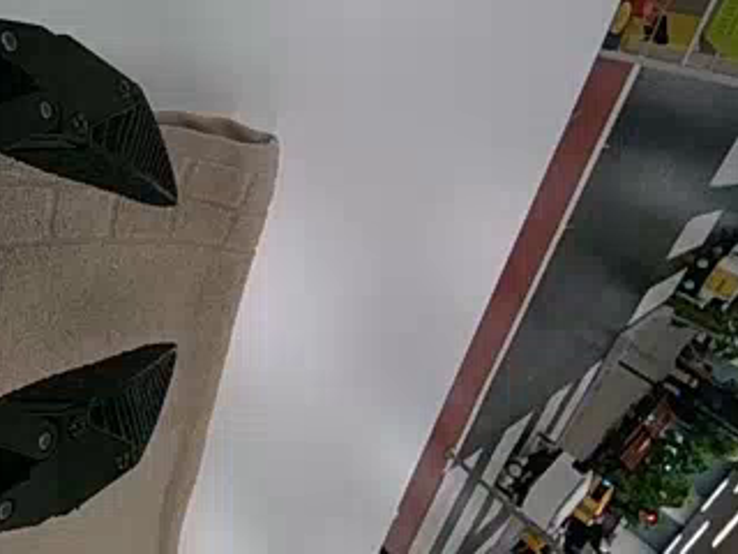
Q1. Say whether the towel located at (95,289) sits closer to the lens than point (455,518) does.
A1. yes

Q2. Could you estimate how far point (372,451) is from the camera? Roughly is fine.
A2. approx. 631 mm

Q3. Camera-wise, point (531,363) or point (296,377), which is closer?
A3. point (296,377)

